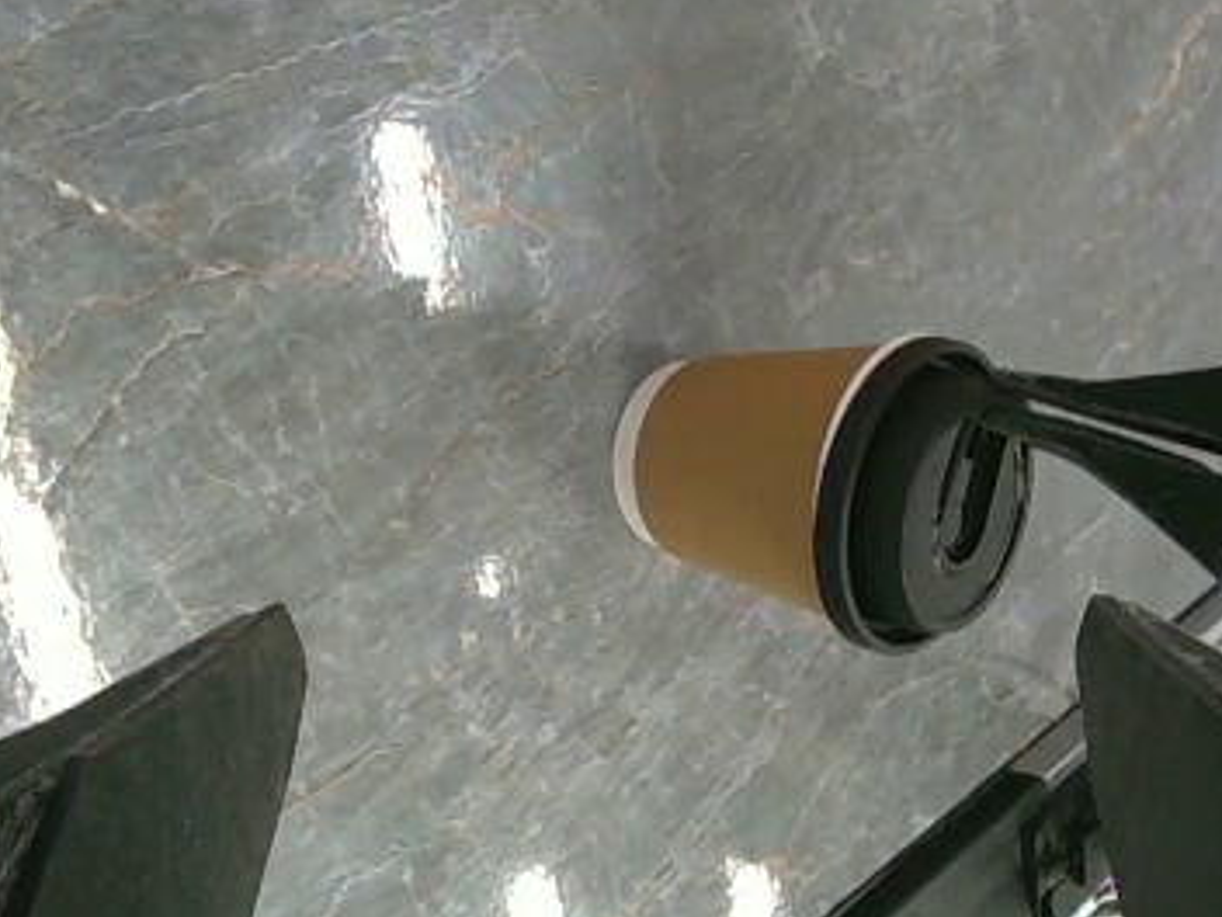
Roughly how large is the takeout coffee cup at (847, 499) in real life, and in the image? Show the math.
Physical span ≈ 12.2 cm
Endpoints: (625, 519), (1026, 483)
Span in pixels = √((1026 − 625)² + (519 − 483)²) = 403 px
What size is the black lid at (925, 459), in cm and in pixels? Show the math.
Physical span ≈ 8.0 cm
Endpoints: (925, 342), (925, 640)
Span in pixels = 640 − 342 = 298 px
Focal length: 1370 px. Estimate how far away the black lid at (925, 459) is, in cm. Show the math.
Distance from the camera = focal length × physical span ÷ span in pixels = 1370 × 8.0 ÷ 298 = 36.8 cm
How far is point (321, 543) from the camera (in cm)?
34.9
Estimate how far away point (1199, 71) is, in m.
0.699
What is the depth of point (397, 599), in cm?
36.9
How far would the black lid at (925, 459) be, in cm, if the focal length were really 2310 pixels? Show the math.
Distance from the camera = focal length × physical span ÷ span in pixels = 2310 × 8.0 ÷ 298 = 62.0 cm
